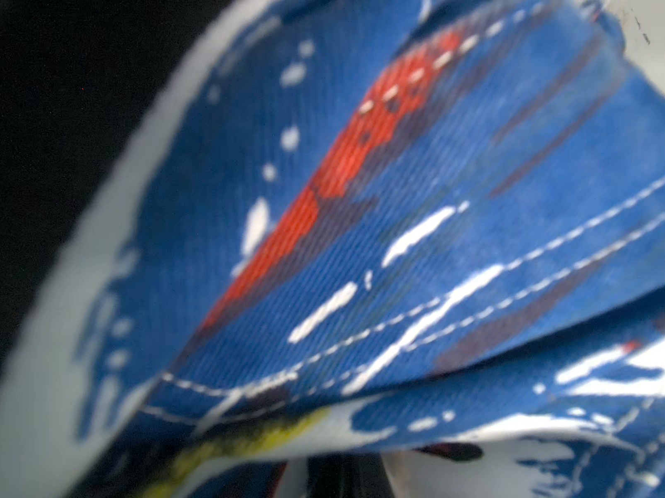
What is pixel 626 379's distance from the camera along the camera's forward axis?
0.177ft

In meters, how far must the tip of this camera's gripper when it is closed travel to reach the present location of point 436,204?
0.076

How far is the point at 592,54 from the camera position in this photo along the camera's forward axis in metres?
0.052

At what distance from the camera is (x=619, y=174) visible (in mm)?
50

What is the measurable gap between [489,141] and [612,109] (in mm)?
26

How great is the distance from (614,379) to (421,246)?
51 millimetres

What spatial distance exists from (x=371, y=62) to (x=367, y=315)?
4.5 cm

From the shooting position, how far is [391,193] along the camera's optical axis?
51 mm

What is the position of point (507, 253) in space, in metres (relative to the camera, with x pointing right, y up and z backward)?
(0.034, -0.001, -0.051)

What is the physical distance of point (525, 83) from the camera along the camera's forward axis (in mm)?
50

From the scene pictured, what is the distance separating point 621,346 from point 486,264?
0.035 metres

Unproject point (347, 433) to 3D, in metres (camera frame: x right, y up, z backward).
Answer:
(0.004, -0.041, -0.063)

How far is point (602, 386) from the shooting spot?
0.055 meters

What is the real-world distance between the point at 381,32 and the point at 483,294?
5.0 cm

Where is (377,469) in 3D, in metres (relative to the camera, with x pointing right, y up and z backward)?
(0.011, -0.050, -0.064)

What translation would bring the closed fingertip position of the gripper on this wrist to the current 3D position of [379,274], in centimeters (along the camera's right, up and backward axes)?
(0.3, 5.0, 3.7)

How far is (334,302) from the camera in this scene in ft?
0.192

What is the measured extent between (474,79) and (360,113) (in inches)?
0.83

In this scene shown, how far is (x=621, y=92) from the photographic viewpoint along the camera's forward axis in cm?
5.2

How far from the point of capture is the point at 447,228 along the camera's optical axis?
2.02 inches
